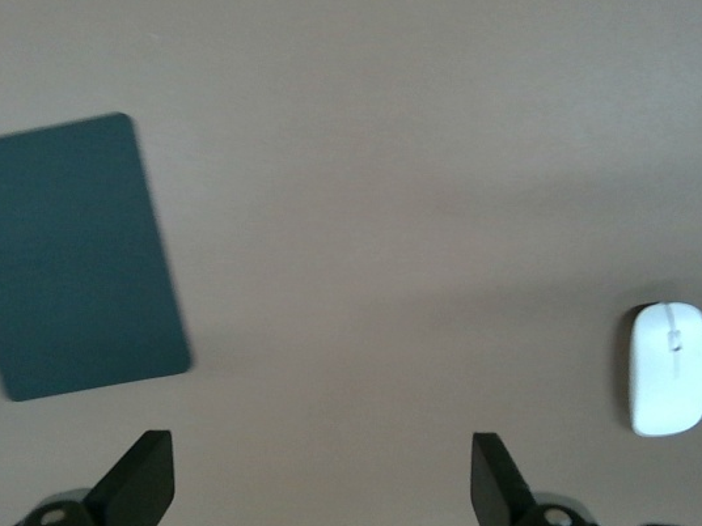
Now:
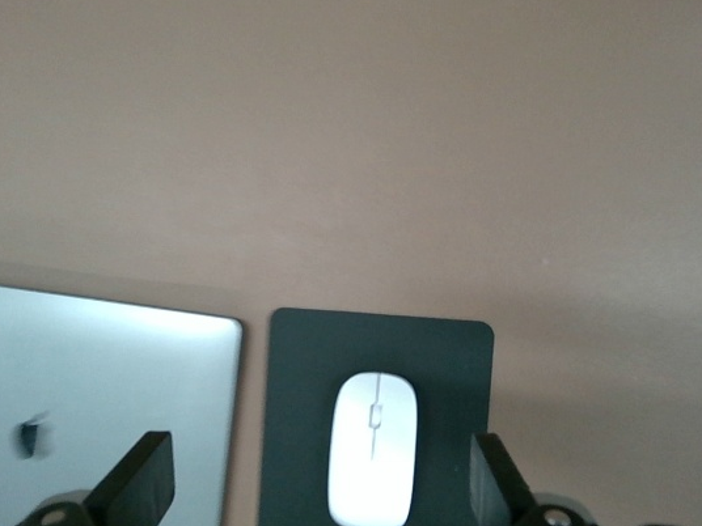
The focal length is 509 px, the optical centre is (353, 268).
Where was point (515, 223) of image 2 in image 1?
[116, 6]
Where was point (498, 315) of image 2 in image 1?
[129, 103]
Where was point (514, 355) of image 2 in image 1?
[154, 136]
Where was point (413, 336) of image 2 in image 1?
[58, 144]
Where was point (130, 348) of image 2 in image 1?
out of view
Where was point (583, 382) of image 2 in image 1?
[223, 145]
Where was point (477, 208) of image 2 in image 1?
[75, 0]
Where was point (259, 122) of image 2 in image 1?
out of view
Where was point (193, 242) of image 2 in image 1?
out of view
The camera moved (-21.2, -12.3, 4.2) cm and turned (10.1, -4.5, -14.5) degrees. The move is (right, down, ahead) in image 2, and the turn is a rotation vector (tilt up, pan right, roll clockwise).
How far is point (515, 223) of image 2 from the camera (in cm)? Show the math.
Same point in image 1: (116, 6)
Lens distortion: small
Without the rotation = (116, 6) rotated by (-10.1, 4.5, 14.5) degrees = (233, 76)
Parallax in x = 233 - 515 = -282 px
Pixels from centre = 233 - 353 = -120 px
Depth = (focal length × move right - pixels from centre × move ahead) / parallax = (509 × (-21.2) - (-120) × 4.2) / (-282) = (-10790.8 - (-504)) / (-282) = -10286.8 / (-282) = 36.5 cm
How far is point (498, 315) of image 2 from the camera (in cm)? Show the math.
Same point in image 1: (129, 103)
Lens distortion: small
Without the rotation = (129, 103) rotated by (-10.1, 4.5, 14.5) degrees = (218, 158)
Parallax in x = 218 - 498 = -280 px
Pixels from centre = 218 - 353 = -135 px
Depth = (focal length × move right - pixels from centre × move ahead) / parallax = (509 × (-21.2) - (-135) × 4.2) / (-280) = (-10790.8 - (-567)) / (-280) = -10223.8 / (-280) = 36.5 cm
